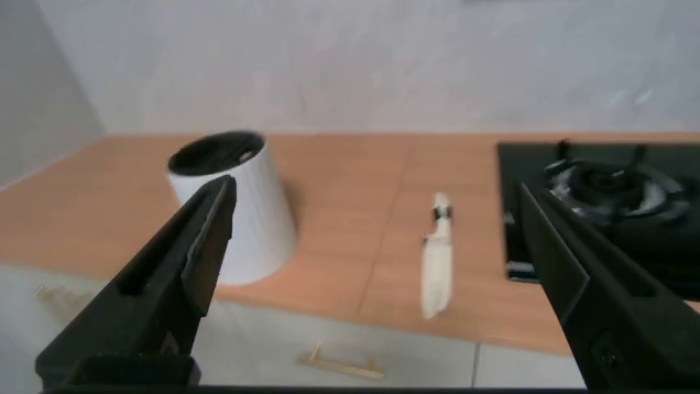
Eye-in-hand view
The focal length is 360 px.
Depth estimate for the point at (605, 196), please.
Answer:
23.6 inches
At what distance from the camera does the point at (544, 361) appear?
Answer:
17.8 inches
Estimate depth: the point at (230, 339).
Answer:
25.9 inches
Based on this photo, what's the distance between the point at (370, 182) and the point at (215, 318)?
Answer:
15.5 inches
